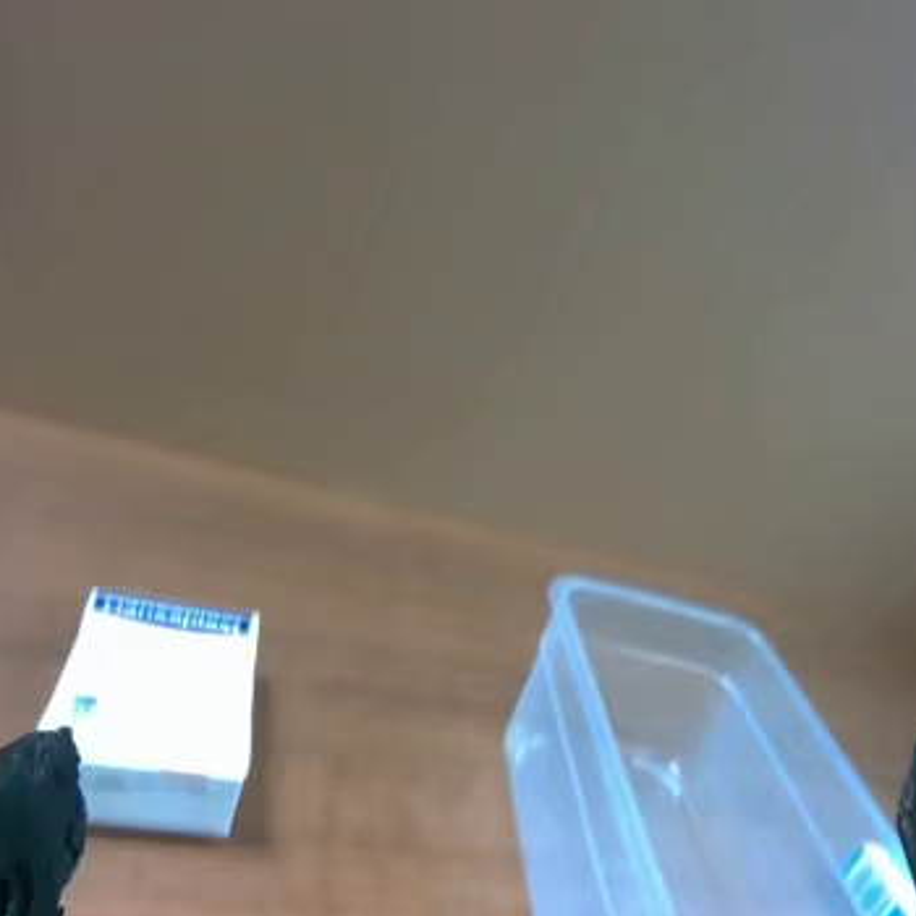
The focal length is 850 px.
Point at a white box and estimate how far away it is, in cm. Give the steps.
Location: (155, 694)
Edge pixels: (54, 699), (251, 729)
Size in the image = √((251 - 54)² + (729 - 699)²) = 199 px
Actual size ≈ 7.7 cm
Depth = focal length · actual size / size in the image = 850 · 7.7 / 199 = 32.9 cm
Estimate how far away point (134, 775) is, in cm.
31.9
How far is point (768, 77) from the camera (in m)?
0.55
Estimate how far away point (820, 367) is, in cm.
67.3
